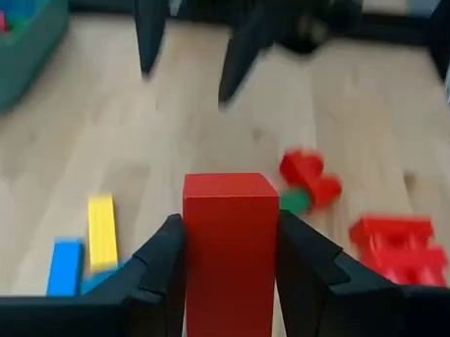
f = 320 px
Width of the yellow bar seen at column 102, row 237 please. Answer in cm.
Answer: 2.4cm
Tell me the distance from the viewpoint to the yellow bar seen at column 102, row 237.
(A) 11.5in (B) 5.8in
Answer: A
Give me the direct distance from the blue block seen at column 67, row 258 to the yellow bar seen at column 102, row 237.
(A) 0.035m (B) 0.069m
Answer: A
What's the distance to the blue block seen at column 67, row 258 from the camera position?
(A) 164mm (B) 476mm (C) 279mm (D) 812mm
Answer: C
